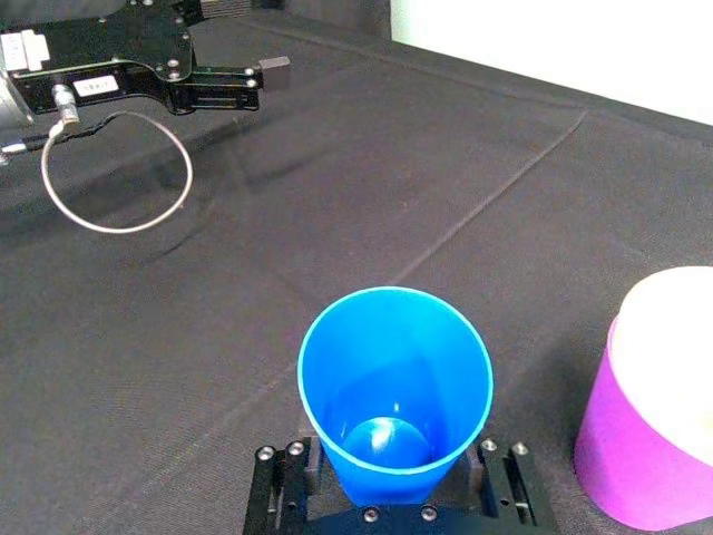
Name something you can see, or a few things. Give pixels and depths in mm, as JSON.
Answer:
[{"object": "blue cup", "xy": [396, 391], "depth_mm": 185}]

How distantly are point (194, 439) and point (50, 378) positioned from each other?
10.2cm

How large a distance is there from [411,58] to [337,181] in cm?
25.4

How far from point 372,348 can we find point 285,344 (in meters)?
0.089

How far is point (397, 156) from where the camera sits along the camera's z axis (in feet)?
1.222

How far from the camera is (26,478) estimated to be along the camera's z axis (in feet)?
0.683

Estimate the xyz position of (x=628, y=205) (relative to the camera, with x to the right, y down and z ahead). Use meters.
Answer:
(0.188, -0.048, 0.305)

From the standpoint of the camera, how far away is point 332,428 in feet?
0.587

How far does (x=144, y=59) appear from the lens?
0.247 meters

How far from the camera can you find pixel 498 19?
0.718 meters

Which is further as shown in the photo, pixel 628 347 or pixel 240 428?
pixel 240 428

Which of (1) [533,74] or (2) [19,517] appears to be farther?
(1) [533,74]

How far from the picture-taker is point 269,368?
23.9cm

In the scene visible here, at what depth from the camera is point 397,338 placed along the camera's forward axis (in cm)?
17.2

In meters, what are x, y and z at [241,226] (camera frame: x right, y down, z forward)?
(-0.089, -0.035, 0.326)

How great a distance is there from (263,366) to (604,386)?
16.6 centimetres

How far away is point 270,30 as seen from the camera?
0.633m

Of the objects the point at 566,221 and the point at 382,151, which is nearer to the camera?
the point at 566,221
